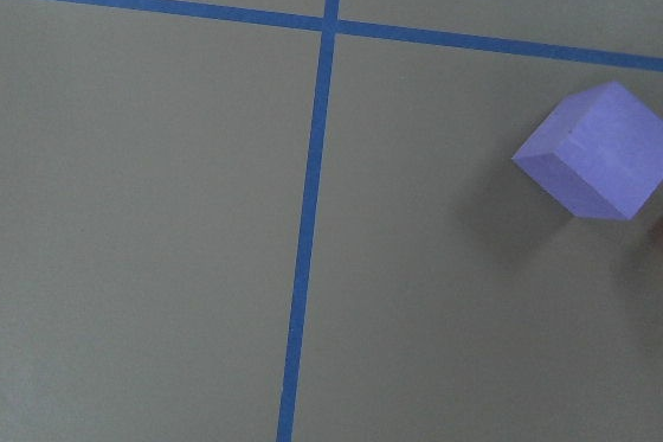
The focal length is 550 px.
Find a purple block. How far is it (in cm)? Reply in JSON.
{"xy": [598, 152], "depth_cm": 32.4}
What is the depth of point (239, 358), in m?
0.373
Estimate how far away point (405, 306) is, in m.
0.376
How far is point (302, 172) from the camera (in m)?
0.380
